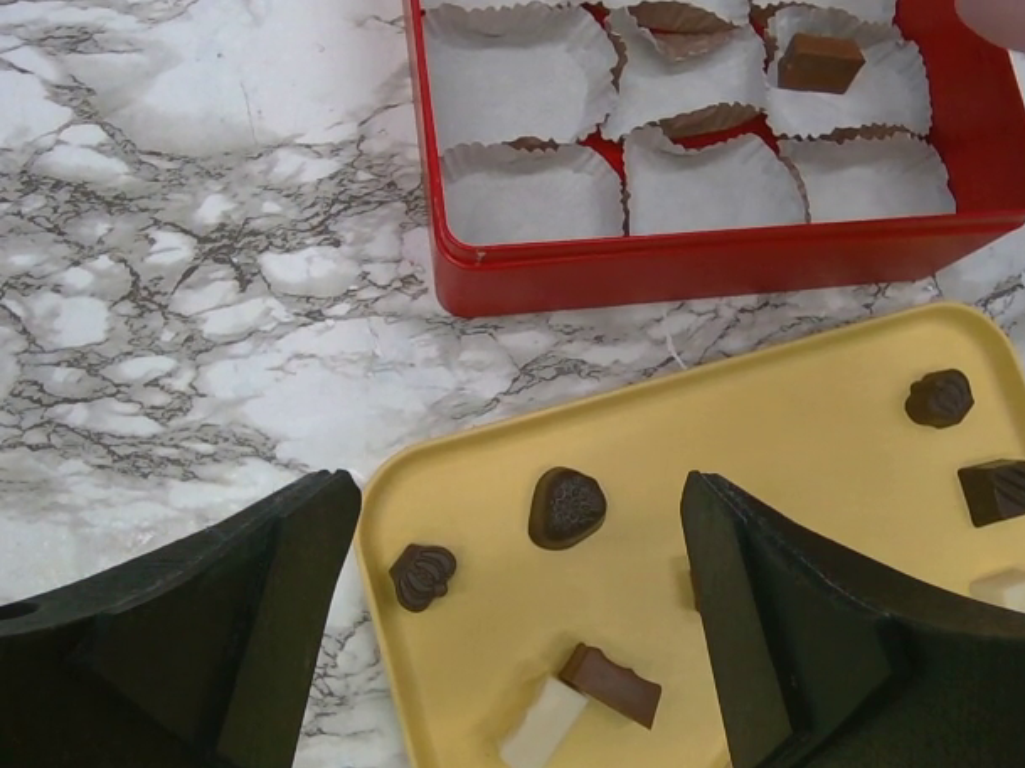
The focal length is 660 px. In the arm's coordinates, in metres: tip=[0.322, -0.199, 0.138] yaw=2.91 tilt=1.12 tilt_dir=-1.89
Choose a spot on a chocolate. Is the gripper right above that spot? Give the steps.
Chocolate: pixel (589, 671)
Where the gripper would land: (478, 523)
Error right in the image: about 0.041 m
Error up in the image: about -0.054 m
Image right, in the arm's axes = (cos(yaw), sin(yaw)) = (cos(2.91), sin(2.91)) = (-0.973, 0.230)
Image up, in the arm's axes = (-sin(yaw), cos(yaw)) = (-0.230, -0.973)
Move = error right * image right + error up * image up = 0.041 * (-0.973, 0.230) + (-0.054) * (-0.230, -0.973) = (-0.027, 0.062) m
Goal = tip + move = (0.322, -0.199) + (-0.027, 0.062) = (0.295, -0.137) m
Distance to move = sqrt((-0.027)^2 + 0.062^2) = 0.068 m
Lined up (within 0.02 m)? 0.068 >= 0.02, so no
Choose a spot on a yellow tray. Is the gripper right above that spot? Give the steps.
Yellow tray: pixel (801, 421)
Where the gripper would land: (478, 523)
Error right in the image: about 0.142 m
Error up in the image: about 0.045 m
Image right, in the arm's axes = (cos(yaw), sin(yaw)) = (cos(2.91), sin(2.91)) = (-0.973, 0.230)
Image up, in the arm's axes = (-sin(yaw), cos(yaw)) = (-0.230, -0.973)
Move = error right * image right + error up * image up = 0.142 * (-0.973, 0.230) + 0.045 * (-0.230, -0.973) = (-0.149, -0.011) m
Goal = tip + move = (0.322, -0.199) + (-0.149, -0.011) = (0.173, -0.210) m
Distance to move = sqrt((-0.149)^2 + (-0.011)^2) = 0.149 m
Lined up (within 0.02 m)? 0.149 >= 0.02, so no
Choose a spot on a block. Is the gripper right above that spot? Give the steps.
Block: pixel (825, 64)
Where the gripper would land: (478, 523)
Error right in the image: about 0.161 m
Error up in the image: about 0.216 m
Image right, in the arm's axes = (cos(yaw), sin(yaw)) = (cos(2.91), sin(2.91)) = (-0.973, 0.230)
Image up, in the arm's axes = (-sin(yaw), cos(yaw)) = (-0.230, -0.973)
Move = error right * image right + error up * image up = 0.161 * (-0.973, 0.230) + 0.216 * (-0.230, -0.973) = (-0.206, -0.173) m
Goal = tip + move = (0.322, -0.199) + (-0.206, -0.173) = (0.116, -0.372) m
Distance to move = sqrt((-0.206)^2 + (-0.173)^2) = 0.269 m
Lined up (within 0.02 m)? 0.269 >= 0.02, so no
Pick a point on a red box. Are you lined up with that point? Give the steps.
Red box: pixel (982, 135)
Where the gripper would land: (478, 523)
Error right in the image: about 0.217 m
Error up in the image: about 0.167 m
Image right, in the arm's axes = (cos(yaw), sin(yaw)) = (cos(2.91), sin(2.91)) = (-0.973, 0.230)
Image up, in the arm's axes = (-sin(yaw), cos(yaw)) = (-0.230, -0.973)
Move = error right * image right + error up * image up = 0.217 * (-0.973, 0.230) + 0.167 * (-0.230, -0.973) = (-0.250, -0.113) m
Goal = tip + move = (0.322, -0.199) + (-0.250, -0.113) = (0.072, -0.312) m
Distance to move = sqrt((-0.250)^2 + (-0.113)^2) = 0.274 m
Lined up (within 0.02 m)? 0.274 >= 0.02, so no
